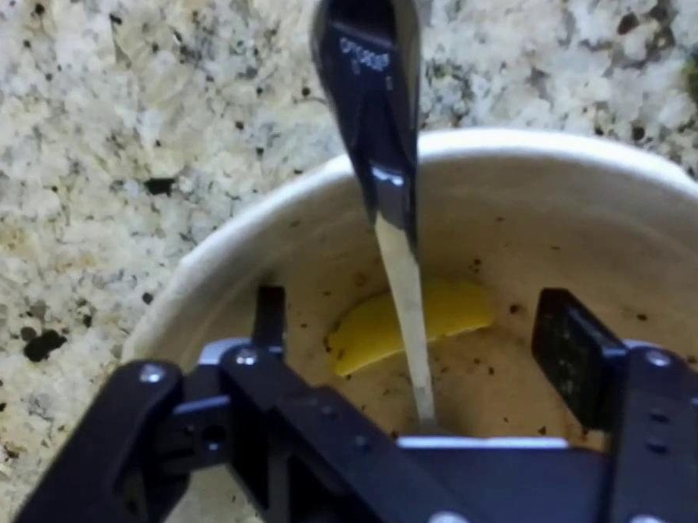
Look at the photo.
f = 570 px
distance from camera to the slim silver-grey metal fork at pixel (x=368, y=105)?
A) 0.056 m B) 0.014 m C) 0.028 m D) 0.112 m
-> D
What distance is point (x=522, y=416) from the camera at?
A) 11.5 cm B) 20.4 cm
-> B
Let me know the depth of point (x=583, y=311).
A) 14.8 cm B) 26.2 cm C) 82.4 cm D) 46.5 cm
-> A
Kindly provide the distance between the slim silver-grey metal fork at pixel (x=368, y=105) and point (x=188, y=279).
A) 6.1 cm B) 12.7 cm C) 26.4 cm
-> A
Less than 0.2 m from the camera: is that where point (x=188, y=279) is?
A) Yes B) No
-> A
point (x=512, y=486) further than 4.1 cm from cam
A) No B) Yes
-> B
